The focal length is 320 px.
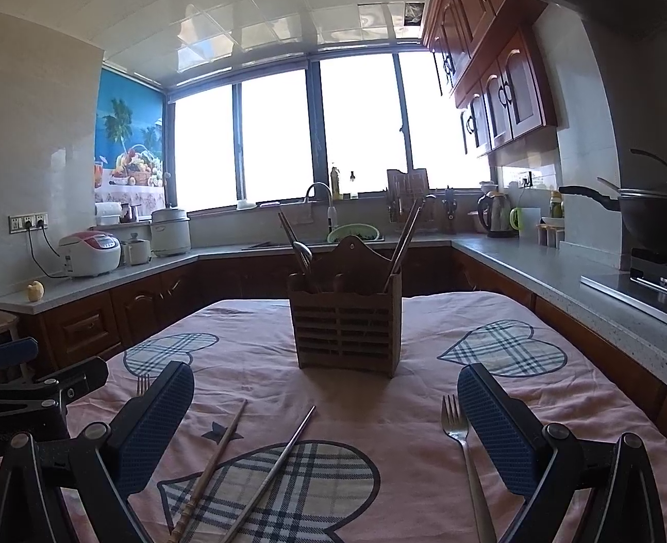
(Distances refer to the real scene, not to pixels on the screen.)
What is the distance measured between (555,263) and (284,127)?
7.077 ft

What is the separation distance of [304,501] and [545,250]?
3.809ft

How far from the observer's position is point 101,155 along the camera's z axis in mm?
1565

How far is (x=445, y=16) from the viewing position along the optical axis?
131.1 cm

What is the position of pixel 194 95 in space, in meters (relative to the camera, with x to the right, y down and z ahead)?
(-1.190, -1.527, 2.250)

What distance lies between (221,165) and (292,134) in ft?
2.097

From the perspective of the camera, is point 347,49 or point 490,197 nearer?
point 490,197

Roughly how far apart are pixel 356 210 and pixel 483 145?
1000 mm

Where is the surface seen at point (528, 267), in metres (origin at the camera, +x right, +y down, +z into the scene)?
(0.532, -0.012, 0.750)

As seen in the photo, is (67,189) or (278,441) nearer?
(278,441)

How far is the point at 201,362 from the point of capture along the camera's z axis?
1.562ft

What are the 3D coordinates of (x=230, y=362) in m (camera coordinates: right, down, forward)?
(-0.164, 0.146, 0.477)

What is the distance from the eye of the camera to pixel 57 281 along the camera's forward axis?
107.9 centimetres

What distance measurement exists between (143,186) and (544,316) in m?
2.532

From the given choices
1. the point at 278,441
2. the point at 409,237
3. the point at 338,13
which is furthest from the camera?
the point at 338,13

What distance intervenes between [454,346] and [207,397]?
368 millimetres

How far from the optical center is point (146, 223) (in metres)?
1.828

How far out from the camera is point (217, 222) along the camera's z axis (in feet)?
7.769

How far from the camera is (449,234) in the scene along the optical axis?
1.875 metres

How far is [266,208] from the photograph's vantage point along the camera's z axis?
7.558 feet

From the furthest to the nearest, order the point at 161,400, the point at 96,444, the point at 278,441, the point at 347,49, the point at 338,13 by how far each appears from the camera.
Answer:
the point at 347,49 > the point at 338,13 > the point at 278,441 > the point at 161,400 > the point at 96,444

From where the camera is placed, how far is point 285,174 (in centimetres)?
237.9

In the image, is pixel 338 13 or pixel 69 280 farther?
pixel 338 13
